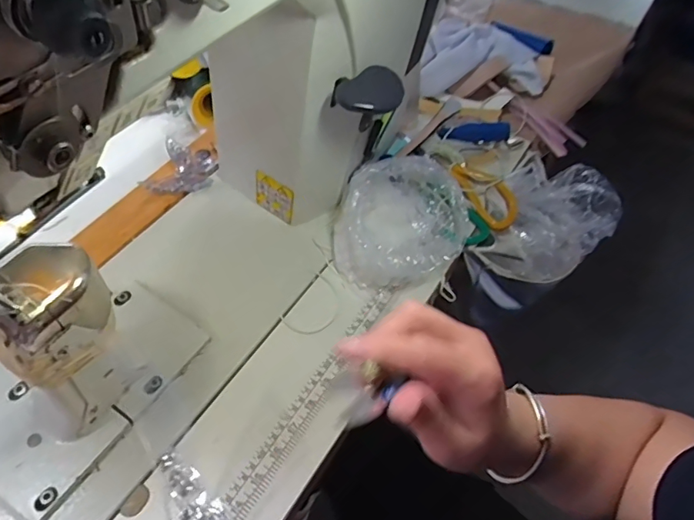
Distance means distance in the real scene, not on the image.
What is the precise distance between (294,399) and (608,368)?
122.2 centimetres

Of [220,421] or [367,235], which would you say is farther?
[367,235]

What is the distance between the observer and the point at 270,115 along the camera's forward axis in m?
0.464

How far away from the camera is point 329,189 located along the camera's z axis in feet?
1.834

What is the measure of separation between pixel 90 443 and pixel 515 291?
0.485 metres

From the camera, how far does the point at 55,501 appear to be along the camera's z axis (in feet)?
1.300

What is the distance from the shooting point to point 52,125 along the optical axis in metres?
0.201

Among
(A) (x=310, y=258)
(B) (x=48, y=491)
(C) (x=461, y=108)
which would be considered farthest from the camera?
(C) (x=461, y=108)

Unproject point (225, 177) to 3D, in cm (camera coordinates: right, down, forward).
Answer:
(-14.0, -9.6, 58.3)

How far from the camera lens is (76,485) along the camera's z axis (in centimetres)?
40.5

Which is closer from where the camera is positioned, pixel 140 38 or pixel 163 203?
pixel 140 38

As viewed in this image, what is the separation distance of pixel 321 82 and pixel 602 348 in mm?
1230

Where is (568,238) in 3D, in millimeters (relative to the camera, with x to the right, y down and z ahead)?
(268, -26, 612)

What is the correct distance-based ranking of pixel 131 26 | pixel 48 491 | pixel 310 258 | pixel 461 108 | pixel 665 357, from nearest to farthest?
pixel 131 26
pixel 48 491
pixel 310 258
pixel 461 108
pixel 665 357

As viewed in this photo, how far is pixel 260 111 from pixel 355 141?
0.108m

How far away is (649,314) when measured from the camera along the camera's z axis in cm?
129.1

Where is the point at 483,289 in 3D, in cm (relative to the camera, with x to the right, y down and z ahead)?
(17.2, 3.7, 63.4)

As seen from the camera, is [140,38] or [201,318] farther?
[201,318]

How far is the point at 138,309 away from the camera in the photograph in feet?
1.602

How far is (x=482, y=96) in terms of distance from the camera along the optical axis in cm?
76.6

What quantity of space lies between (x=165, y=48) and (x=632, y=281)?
1.251 meters

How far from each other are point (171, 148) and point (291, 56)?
0.255 m

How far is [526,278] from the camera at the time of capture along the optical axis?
1.952ft
